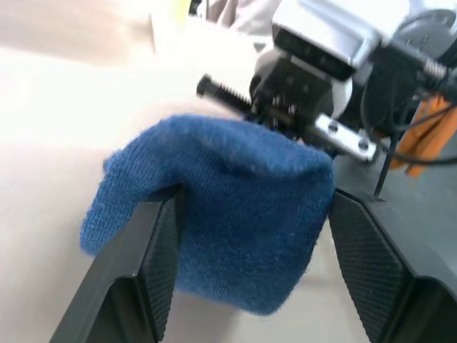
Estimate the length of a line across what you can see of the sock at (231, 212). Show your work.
Physical size ≈ 8.1 cm
Opposite edges: (104, 164), (314, 244)
Size in pixels = √((314 - 104)² + (244 - 164)²) = 225 px
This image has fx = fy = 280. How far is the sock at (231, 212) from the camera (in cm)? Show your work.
Depth = focal length · physical size / size in pixels = 280 · 8.1 / 225 = 10.1 cm
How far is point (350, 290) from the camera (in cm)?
8.2
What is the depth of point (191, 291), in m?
0.112
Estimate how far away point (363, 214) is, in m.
0.076
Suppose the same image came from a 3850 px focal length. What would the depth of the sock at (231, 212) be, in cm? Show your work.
Depth = focal length · physical size / size in pixels = 3850 · 8.1 / 225 = 138.6 cm
